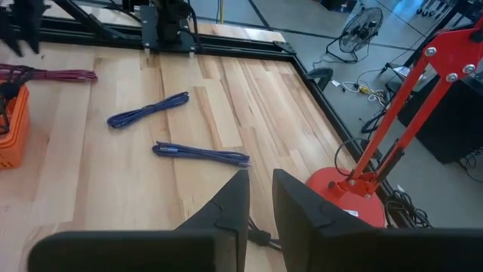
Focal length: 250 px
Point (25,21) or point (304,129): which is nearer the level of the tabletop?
Point (304,129).
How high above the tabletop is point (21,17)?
Around 12.0 centimeters.
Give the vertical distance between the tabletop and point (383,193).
Around 1.5 centimeters.
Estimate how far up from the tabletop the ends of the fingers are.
Around 26.9 centimeters.
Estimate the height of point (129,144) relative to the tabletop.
Around 0.0 centimeters.
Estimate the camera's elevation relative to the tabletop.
Around 35.8 centimeters.
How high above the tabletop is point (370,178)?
Around 9.5 centimeters.
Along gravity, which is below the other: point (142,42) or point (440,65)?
Point (142,42).
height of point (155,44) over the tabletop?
Around 2.3 centimeters.
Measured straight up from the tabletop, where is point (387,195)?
Around 2.0 centimeters.
